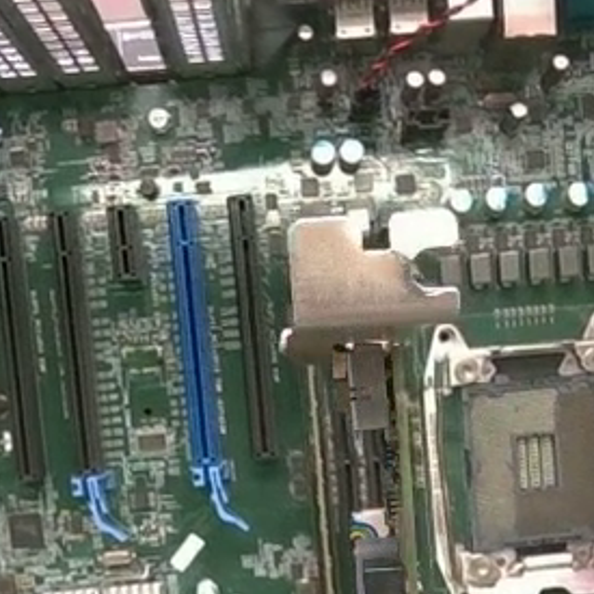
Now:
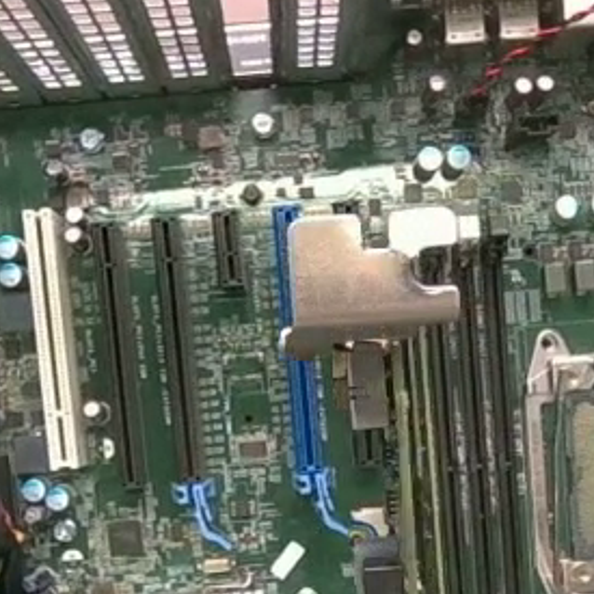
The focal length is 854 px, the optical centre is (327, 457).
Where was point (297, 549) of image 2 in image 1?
[196, 541]
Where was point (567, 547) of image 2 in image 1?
[465, 540]
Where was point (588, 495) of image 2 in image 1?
[487, 488]
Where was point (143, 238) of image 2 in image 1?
[41, 233]
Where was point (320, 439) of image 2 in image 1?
[218, 432]
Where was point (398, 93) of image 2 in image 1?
[294, 88]
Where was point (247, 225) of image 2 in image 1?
[144, 220]
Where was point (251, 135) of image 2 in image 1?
[148, 129]
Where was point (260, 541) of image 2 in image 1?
[160, 533]
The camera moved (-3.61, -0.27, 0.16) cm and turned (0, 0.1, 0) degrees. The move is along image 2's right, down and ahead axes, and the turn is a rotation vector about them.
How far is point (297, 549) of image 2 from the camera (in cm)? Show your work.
Match in image 1: (196, 541)
Lens distortion: small
Corrected for the turn = (196, 541) rotated by (0, -0.1, 0) degrees = (194, 541)
Shift in x = 194 - 297 = -103 px
Pixels from centre = 194 - 327 = -133 px
Depth = (focal length * move right - pixels from centre * move ahead) / shift = (854 * (-3.61) - (-133) * 0.16) / (-103) = (-3082.94 - (-21.28)) / (-103) = -3061.66 / (-103) = 29.7 cm
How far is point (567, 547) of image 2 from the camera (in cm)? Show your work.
Match in image 1: (465, 540)
Lens distortion: small
Corrected for the turn = (465, 540) rotated by (0, -0.1, 0) degrees = (463, 540)
Shift in x = 463 - 567 = -104 px
Pixels from centre = 463 - 327 = 136 px
Depth = (focal length * move right - pixels from centre * move ahead) / shift = (854 * (-3.61) - 136 * 0.16) / (-104) = (-3082.94 - 21.76) / (-104) = -3104.7 / (-104) = 29.9 cm
